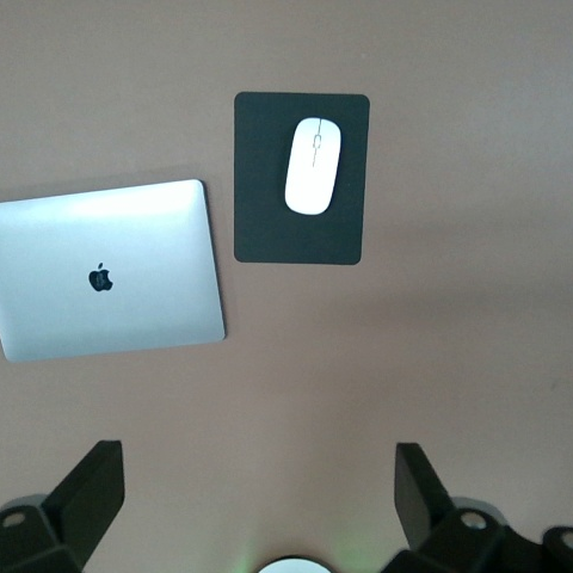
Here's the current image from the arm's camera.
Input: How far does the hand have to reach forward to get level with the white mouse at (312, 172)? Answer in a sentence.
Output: In the gripper's forward direction, the gap from the tips to the white mouse at (312, 172) measures 41.1 cm.
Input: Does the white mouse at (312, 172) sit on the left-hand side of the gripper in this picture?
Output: no
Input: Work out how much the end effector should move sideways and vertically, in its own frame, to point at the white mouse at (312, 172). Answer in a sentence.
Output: The gripper should go 3.9 cm to the right and 17.1 cm up.
